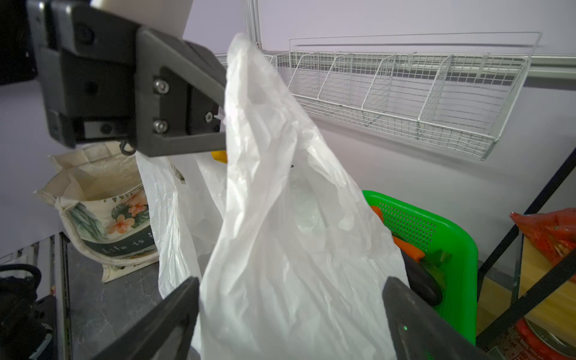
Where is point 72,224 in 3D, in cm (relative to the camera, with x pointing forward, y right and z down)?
(32.7, -35.4, 7.8)

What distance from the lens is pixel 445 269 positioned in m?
0.428

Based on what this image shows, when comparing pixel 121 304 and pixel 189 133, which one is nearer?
pixel 189 133

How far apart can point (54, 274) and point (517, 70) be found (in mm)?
1030

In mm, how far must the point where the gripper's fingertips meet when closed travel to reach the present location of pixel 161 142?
105

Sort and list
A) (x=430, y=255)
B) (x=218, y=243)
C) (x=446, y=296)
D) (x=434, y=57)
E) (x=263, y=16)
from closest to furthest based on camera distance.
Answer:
(x=218, y=243) < (x=446, y=296) < (x=434, y=57) < (x=430, y=255) < (x=263, y=16)

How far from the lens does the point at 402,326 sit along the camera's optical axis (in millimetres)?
81

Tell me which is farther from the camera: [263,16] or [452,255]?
[263,16]

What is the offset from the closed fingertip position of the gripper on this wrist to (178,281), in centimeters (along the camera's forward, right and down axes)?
(9.2, -10.2, 4.3)

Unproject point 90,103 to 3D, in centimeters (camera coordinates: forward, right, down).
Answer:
(10.2, -10.2, -3.3)

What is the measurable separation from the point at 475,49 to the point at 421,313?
514 mm

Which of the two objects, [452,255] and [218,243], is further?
[452,255]

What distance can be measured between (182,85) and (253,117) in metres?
0.065

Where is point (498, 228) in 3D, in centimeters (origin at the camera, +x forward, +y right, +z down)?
(47.1, 48.3, 12.1)

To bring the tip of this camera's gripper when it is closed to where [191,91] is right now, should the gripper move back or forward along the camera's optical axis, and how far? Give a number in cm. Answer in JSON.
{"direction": "forward", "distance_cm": 3.4}

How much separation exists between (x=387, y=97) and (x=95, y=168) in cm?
71.1

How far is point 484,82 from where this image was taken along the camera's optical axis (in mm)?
394

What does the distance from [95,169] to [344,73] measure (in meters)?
0.655

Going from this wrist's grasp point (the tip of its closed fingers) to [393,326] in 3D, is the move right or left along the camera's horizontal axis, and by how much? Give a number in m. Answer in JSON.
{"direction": "right", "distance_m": 0.045}

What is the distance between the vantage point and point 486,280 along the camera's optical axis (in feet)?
1.393

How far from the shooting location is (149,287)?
44.4 cm

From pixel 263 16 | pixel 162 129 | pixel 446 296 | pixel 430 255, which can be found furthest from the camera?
pixel 263 16

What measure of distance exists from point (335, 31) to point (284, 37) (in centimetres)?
20.5

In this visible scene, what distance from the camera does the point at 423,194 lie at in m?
0.562

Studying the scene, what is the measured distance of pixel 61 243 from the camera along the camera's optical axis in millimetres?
551

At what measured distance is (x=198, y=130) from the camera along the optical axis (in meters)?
0.141

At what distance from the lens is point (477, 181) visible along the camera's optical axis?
0.469 metres
